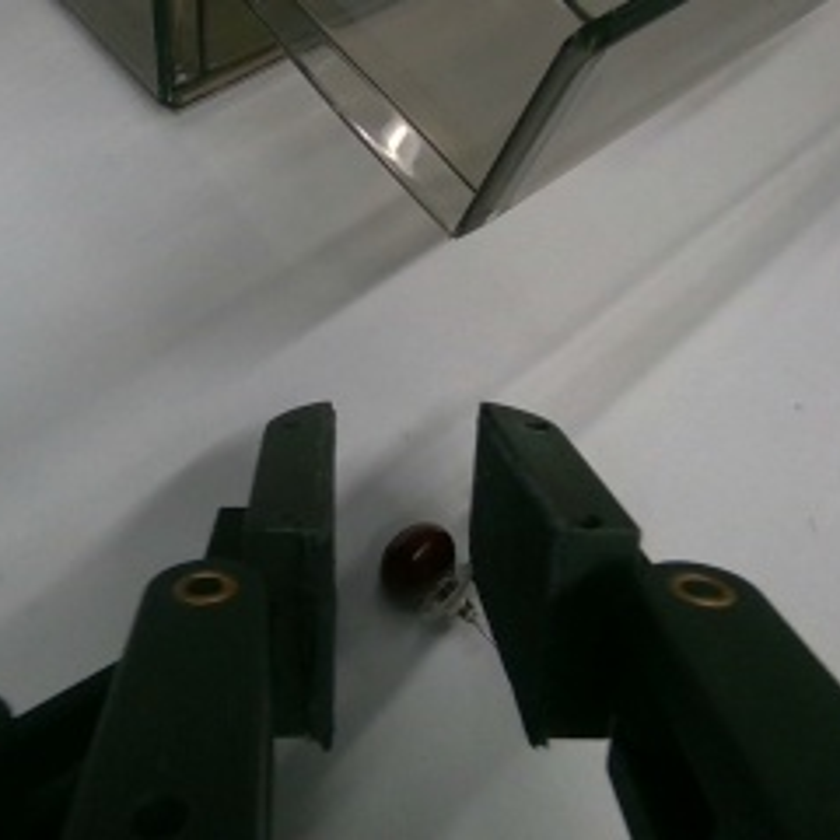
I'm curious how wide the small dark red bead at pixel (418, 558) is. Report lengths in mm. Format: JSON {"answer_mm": 12}
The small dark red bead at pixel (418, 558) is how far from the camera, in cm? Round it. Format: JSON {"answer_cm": 11}
